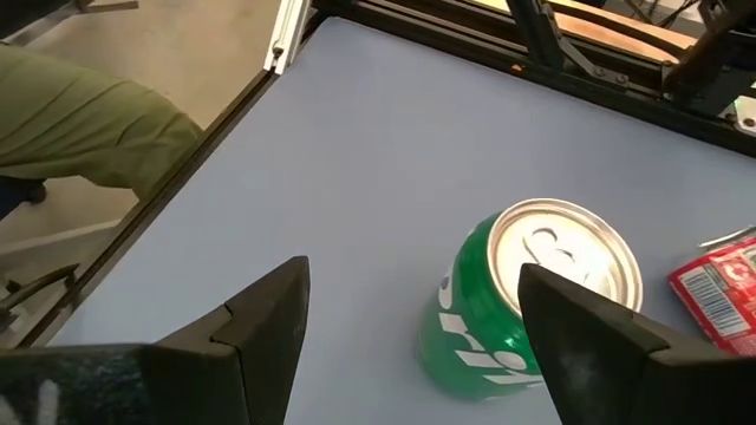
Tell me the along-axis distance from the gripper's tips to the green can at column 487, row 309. 0.6 in
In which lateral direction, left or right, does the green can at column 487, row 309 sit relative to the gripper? right
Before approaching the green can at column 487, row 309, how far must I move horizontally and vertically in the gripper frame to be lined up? right by 1.0 in / down by 0.9 in
